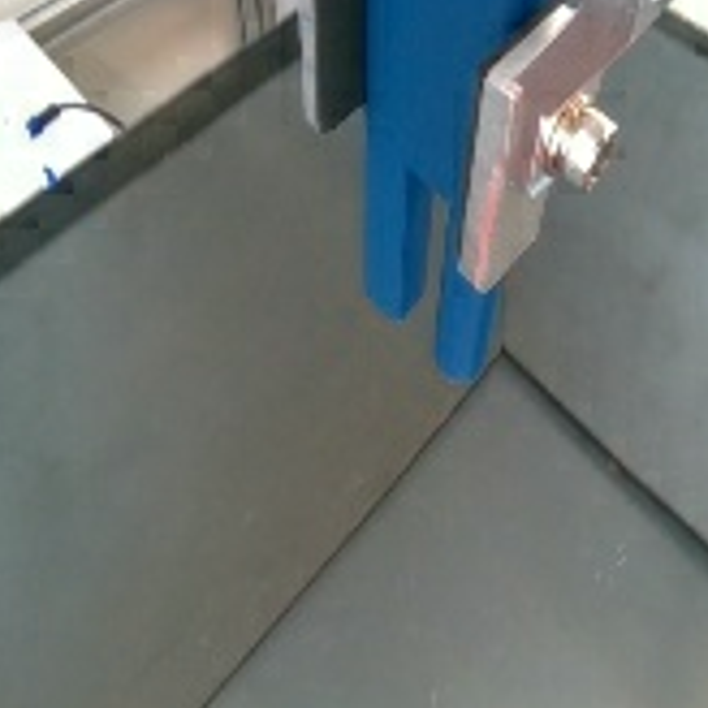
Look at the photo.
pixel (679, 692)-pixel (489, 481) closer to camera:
pixel (679, 692)
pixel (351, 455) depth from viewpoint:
0.44 meters
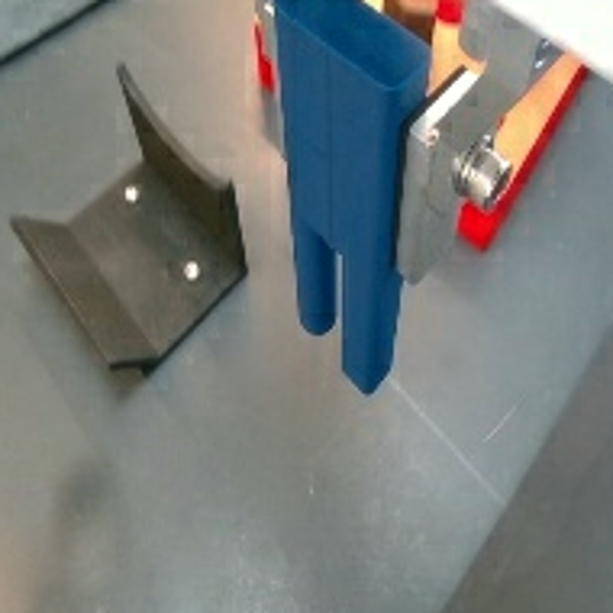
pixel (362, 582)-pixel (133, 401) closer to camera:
pixel (362, 582)
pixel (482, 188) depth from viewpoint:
0.10 meters
